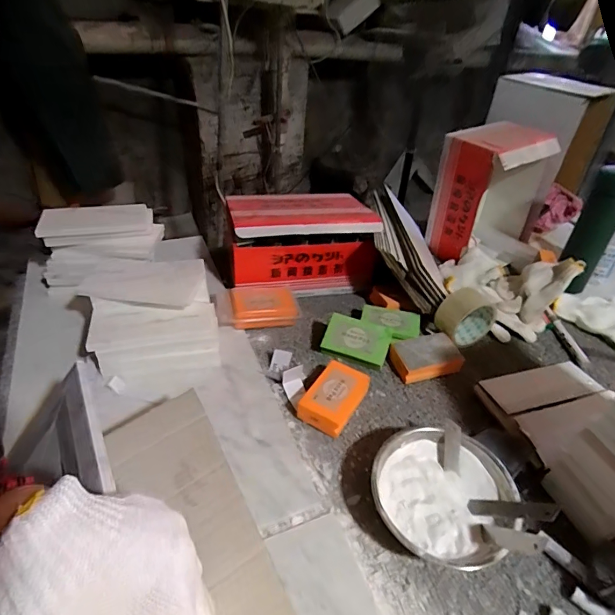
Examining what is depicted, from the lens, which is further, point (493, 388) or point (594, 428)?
point (493, 388)

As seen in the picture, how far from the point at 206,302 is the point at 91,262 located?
0.22 meters

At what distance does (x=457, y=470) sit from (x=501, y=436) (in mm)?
79

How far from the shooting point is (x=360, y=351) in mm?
610

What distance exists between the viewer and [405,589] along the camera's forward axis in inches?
15.89

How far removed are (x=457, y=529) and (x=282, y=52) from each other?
151.1cm

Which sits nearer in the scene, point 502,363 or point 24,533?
point 24,533

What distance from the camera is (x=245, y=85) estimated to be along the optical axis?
1.65 m

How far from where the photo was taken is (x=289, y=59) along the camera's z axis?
4.901 feet

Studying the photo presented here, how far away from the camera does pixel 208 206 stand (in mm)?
2066

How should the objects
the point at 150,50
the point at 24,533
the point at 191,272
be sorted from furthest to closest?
the point at 150,50 > the point at 191,272 > the point at 24,533

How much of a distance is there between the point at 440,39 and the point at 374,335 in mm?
1367

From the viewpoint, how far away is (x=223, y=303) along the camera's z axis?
64.7 centimetres

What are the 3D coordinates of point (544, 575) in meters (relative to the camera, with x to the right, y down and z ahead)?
(0.238, 0.268, 0.420)

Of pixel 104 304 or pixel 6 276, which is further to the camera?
pixel 6 276

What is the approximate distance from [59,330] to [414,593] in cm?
58.8

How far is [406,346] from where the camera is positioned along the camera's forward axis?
0.62 m

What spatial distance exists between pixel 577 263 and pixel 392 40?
3.887 ft

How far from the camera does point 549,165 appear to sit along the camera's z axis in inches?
31.21

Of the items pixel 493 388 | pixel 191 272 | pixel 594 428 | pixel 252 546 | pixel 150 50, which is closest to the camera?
pixel 252 546

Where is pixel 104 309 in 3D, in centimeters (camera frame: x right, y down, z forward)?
(-27.3, 0.3, 59.1)

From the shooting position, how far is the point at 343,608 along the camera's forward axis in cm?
38.4

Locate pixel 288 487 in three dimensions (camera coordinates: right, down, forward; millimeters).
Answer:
(-20, 194, 464)
